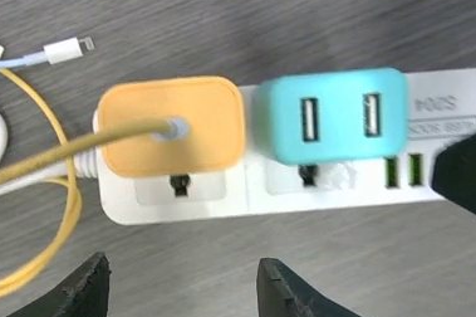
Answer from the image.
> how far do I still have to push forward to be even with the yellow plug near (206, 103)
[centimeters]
3.3
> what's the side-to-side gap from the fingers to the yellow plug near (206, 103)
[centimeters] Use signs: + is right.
0.6
